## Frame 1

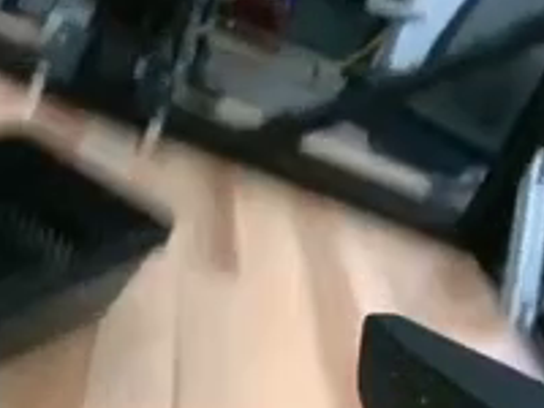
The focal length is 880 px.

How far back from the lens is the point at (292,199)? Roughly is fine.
Roughly 0.78 m

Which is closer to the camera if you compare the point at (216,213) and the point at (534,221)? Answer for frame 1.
The point at (216,213)

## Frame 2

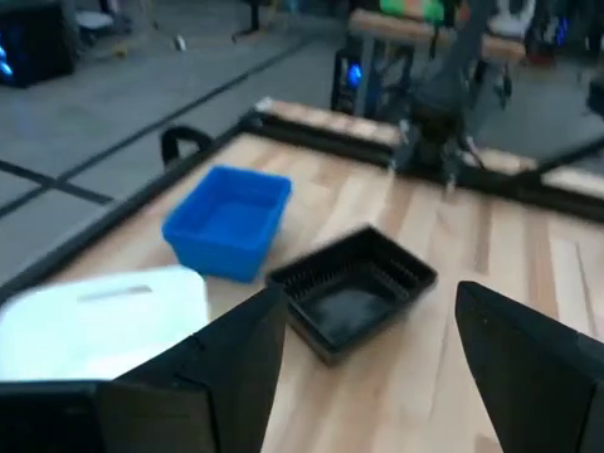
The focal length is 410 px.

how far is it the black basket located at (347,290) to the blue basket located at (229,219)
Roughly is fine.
Roughly 0.20 m

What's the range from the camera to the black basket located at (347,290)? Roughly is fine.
Roughly 0.50 m

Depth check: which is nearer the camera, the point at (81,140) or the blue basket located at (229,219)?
The blue basket located at (229,219)

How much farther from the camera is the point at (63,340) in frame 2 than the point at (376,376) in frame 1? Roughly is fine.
0.20 m

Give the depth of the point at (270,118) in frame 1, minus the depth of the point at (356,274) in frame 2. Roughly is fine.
0.30 m

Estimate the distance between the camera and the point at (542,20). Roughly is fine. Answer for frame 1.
Roughly 0.79 m

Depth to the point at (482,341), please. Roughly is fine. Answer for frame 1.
Roughly 0.68 m

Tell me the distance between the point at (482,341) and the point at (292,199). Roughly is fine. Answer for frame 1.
Roughly 0.19 m

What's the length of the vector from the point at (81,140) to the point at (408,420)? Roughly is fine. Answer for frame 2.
Roughly 2.57 m

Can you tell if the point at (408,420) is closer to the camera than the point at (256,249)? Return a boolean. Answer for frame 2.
True

